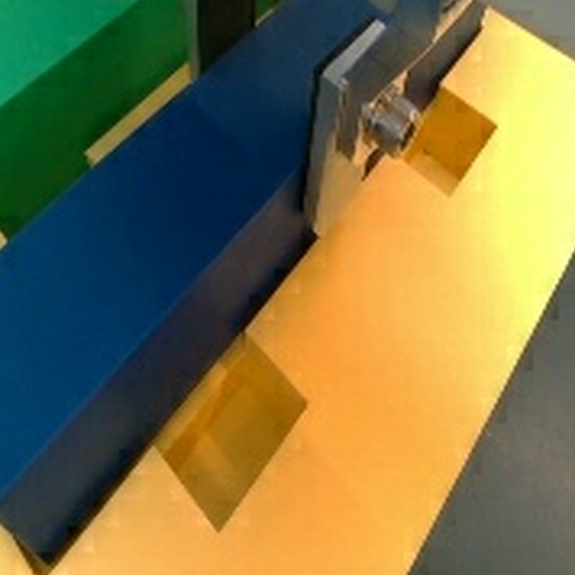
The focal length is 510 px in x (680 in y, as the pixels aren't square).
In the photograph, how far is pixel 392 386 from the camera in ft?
0.444

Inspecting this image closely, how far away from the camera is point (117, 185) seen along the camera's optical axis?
115 mm

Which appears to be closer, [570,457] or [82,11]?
[82,11]

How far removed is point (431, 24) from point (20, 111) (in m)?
0.110

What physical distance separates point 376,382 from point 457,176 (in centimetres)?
8.9

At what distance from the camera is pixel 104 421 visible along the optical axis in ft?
0.335

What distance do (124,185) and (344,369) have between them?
66 mm

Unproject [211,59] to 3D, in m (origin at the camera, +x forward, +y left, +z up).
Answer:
(0.140, 0.021, 0.048)

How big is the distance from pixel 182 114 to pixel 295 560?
8.5cm

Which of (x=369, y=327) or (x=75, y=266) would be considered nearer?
(x=75, y=266)

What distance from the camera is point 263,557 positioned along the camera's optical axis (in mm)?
116

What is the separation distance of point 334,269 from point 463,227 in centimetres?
4.2

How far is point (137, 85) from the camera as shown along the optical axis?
0.546ft

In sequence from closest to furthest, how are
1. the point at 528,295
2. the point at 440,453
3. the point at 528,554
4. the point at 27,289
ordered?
the point at 27,289 → the point at 440,453 → the point at 528,295 → the point at 528,554

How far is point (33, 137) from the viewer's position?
14.3 cm

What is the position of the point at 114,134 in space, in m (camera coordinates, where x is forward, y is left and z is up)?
(0.164, 0.058, 0.039)

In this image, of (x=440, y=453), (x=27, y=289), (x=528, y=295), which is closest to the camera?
(x=27, y=289)

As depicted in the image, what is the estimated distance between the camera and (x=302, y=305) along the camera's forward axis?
143 mm

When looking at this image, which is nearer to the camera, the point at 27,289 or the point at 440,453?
the point at 27,289

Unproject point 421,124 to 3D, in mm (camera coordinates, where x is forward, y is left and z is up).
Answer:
(192, -50, 46)

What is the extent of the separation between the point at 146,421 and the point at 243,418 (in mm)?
41

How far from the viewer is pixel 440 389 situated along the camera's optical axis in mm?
136

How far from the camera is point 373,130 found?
0.110m
